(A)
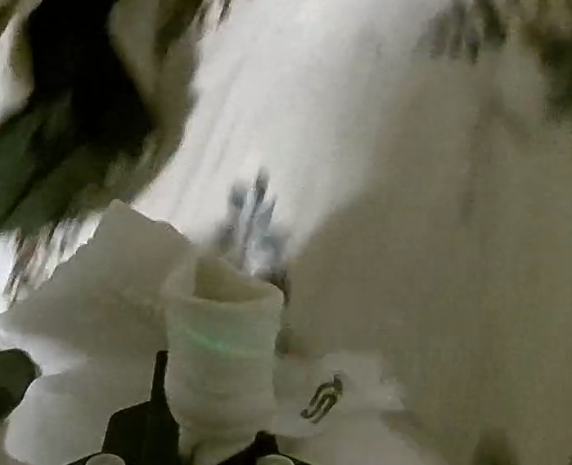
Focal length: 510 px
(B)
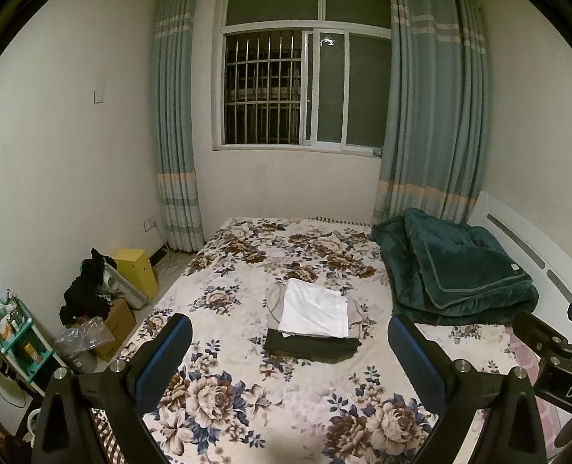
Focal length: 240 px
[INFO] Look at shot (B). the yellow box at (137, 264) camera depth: 1.428 metres
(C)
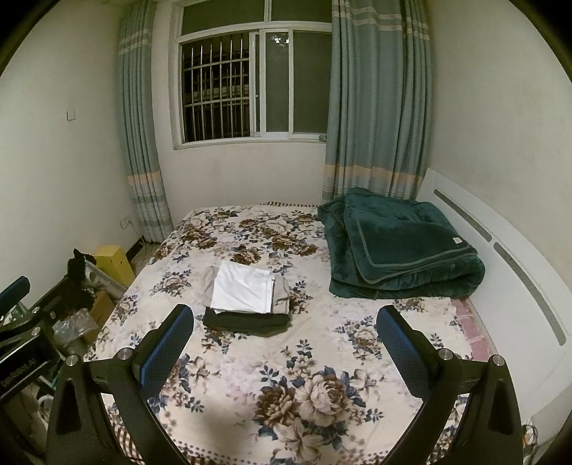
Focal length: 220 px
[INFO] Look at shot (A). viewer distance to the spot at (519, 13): 0.161 metres
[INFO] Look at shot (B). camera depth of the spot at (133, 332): 1.270 metres
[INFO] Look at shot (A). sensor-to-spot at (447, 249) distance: 0.176 metres
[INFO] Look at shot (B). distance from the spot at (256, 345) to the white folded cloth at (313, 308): 0.256 metres
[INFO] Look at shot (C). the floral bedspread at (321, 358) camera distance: 0.697 metres
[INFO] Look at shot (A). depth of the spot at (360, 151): 0.206 metres
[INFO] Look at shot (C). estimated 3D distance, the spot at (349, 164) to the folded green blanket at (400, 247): 0.978 metres
